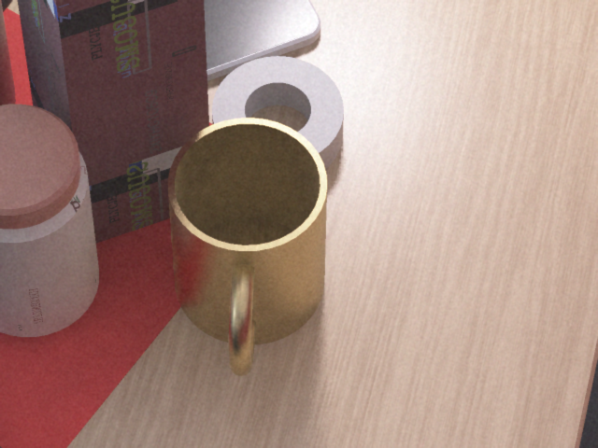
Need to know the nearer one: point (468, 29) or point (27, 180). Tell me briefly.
Pretty sure it's point (27, 180).
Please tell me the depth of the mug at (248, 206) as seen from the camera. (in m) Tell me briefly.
I'd estimate 1.194m.
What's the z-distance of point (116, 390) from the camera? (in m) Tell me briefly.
1.158m from the camera.
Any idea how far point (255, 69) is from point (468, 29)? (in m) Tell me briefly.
~0.115m
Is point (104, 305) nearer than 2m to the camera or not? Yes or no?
Yes
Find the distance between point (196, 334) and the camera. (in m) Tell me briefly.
It's roughly 1.174m from the lens.
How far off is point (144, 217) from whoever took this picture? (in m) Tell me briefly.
Its depth is about 1.197m.
